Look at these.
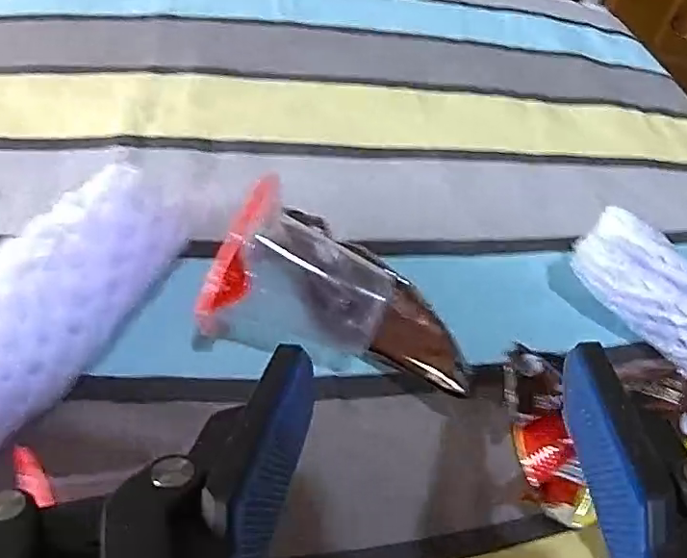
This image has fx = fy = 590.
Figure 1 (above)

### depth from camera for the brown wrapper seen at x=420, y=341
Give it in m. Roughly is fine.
Depth: 0.17 meters.

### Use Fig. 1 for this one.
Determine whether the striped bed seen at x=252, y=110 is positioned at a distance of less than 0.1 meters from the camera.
no

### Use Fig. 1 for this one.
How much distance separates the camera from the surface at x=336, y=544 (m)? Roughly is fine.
Estimated at 0.14 meters.

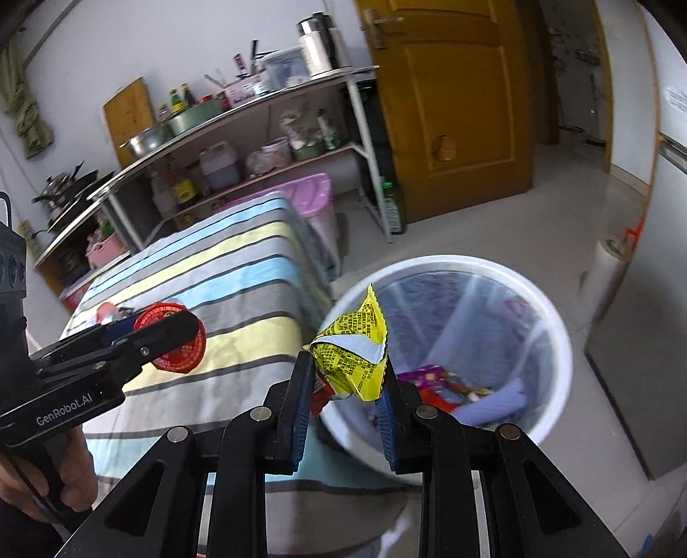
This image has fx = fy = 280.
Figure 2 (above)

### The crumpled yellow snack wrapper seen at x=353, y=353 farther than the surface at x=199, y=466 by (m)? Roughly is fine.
0.05 meters, approximately.

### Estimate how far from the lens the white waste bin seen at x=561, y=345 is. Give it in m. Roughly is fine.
That's 0.19 meters.

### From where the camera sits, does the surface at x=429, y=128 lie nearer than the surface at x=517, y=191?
yes

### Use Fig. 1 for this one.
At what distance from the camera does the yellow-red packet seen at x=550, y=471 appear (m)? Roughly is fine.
That's 0.14 meters.

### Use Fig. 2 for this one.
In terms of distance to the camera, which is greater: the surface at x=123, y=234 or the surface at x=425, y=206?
Probably the surface at x=425, y=206.

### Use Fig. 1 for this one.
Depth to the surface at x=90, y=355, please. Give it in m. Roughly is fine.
Somewhere near 0.15 meters.

